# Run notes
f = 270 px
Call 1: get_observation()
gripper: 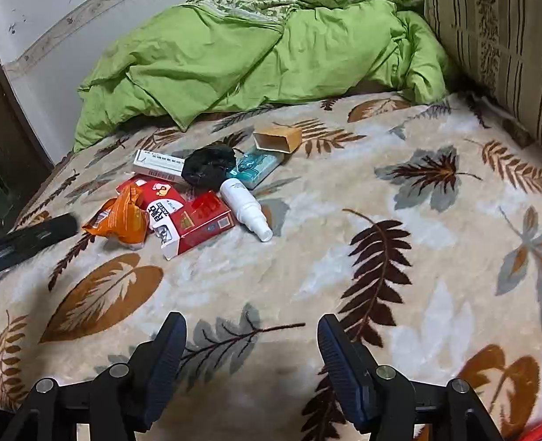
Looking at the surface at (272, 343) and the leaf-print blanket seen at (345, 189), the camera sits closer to the surface at (272, 343).
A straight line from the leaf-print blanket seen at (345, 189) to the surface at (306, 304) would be 16 cm long.
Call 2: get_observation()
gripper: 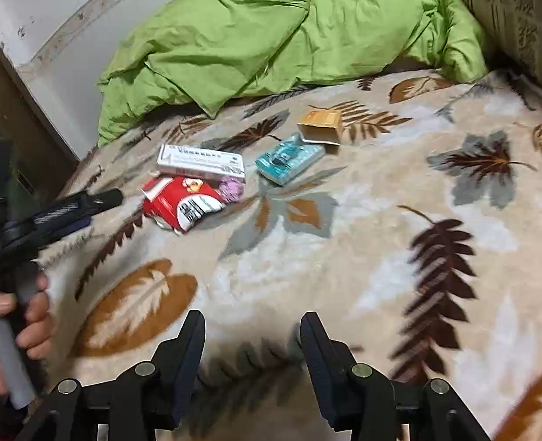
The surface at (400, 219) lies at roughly 23 cm from the camera.
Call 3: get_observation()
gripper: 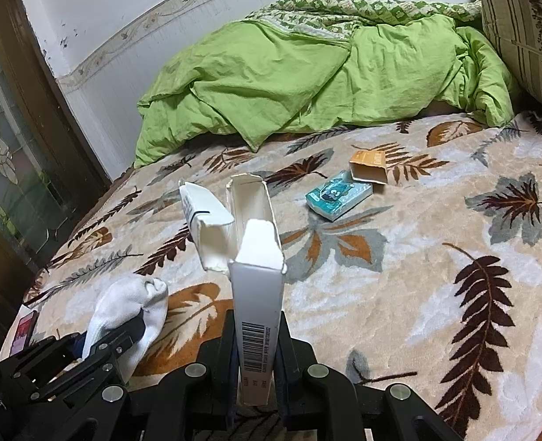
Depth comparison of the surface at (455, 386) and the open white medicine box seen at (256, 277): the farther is the surface at (455, 386).
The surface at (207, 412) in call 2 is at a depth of 15 cm.
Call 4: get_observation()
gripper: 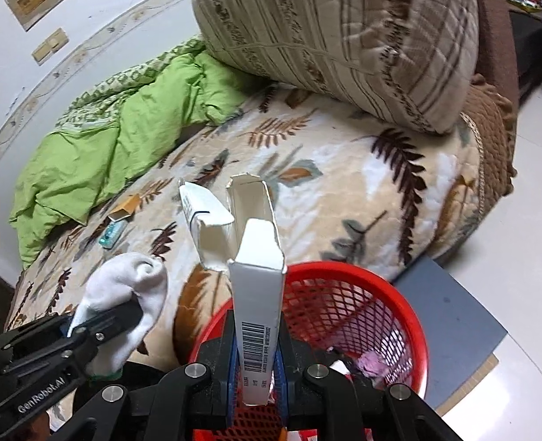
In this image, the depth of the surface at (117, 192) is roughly 77 cm.
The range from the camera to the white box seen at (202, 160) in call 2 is 33 cm.
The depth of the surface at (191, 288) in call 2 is 24 cm.
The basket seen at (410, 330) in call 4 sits 17 cm from the camera.
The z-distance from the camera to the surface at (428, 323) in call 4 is 31 cm.
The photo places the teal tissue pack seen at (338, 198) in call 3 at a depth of 32 cm.
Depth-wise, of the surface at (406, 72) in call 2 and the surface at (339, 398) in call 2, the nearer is the surface at (339, 398) in call 2.
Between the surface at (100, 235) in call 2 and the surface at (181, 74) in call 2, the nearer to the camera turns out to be the surface at (100, 235) in call 2.
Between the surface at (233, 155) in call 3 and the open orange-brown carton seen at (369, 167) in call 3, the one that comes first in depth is the open orange-brown carton seen at (369, 167) in call 3.
